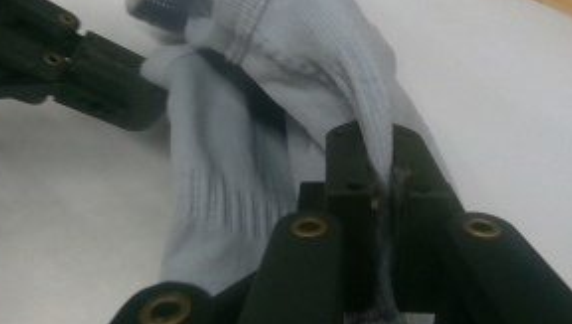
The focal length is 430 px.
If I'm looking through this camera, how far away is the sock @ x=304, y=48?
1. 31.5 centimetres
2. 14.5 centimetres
2. 14.5 centimetres
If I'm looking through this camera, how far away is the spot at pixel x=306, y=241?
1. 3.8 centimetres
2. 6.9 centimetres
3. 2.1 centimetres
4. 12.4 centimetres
2. 6.9 centimetres
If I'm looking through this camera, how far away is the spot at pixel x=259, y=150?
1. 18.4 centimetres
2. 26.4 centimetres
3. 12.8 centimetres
1. 18.4 centimetres
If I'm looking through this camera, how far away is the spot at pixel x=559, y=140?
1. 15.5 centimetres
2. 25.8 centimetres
2. 25.8 centimetres
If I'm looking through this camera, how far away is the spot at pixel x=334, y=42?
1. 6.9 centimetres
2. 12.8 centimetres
2. 12.8 centimetres
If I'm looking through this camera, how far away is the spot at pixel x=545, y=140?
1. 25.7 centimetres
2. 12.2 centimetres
1. 25.7 centimetres
